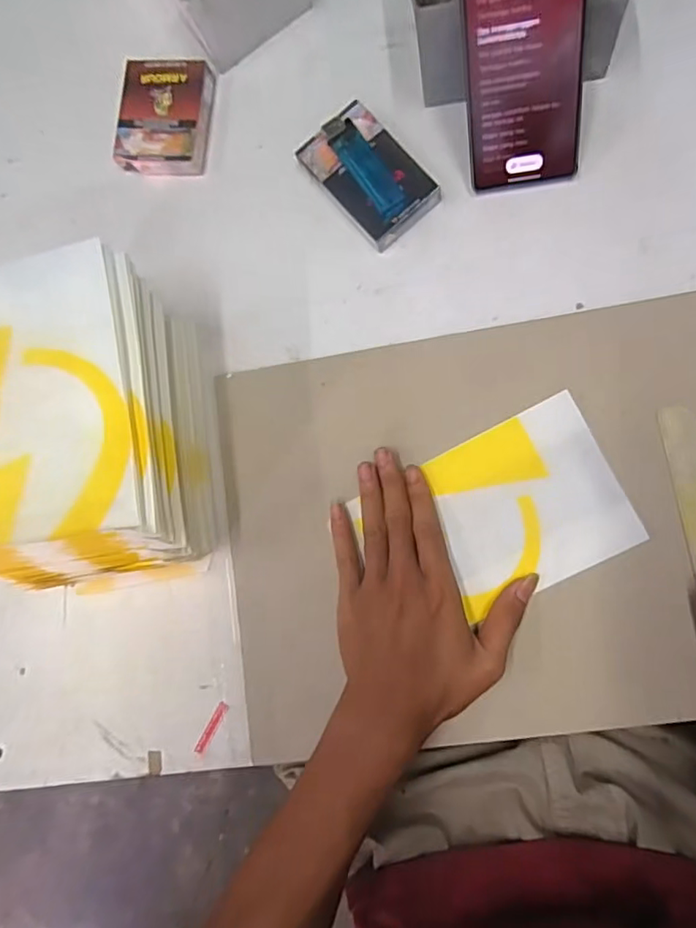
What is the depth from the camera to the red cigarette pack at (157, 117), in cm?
43.6
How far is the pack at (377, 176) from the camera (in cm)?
40.7
